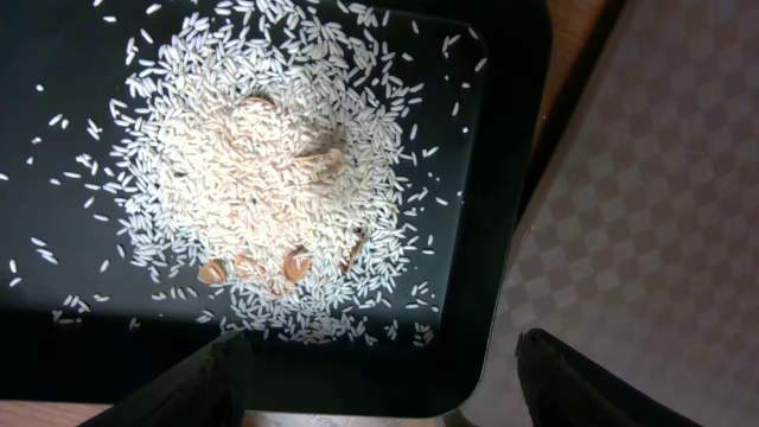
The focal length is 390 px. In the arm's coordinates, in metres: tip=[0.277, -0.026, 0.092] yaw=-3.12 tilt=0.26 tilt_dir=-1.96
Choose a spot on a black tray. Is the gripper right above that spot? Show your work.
Black tray: at (85, 362)
Going straight down, the gripper lands at: (359, 241)
Offset right in the image ≈ -0.128 m
Offset up in the image ≈ -0.053 m
Image right, in the arm's axes = (cos(yaw), sin(yaw)) = (cos(-3.12), sin(-3.12)) = (-1.000, -0.022)
Image up, in the arm's axes = (-sin(yaw), cos(yaw)) = (0.022, -1.000)
Move = offset right × image right + offset up × image up = -0.128 × (-1.000, -0.022) + (-0.053) × (0.022, -1.000) = (0.127, 0.056) m
New position = tip + move = (0.277, -0.026) + (0.127, 0.056) = (0.404, 0.030) m
Distance to move = √(0.127² + 0.056²) = 0.139 m
Lined up (within 0.02 m)? 0.139 ≥ 0.02, so no
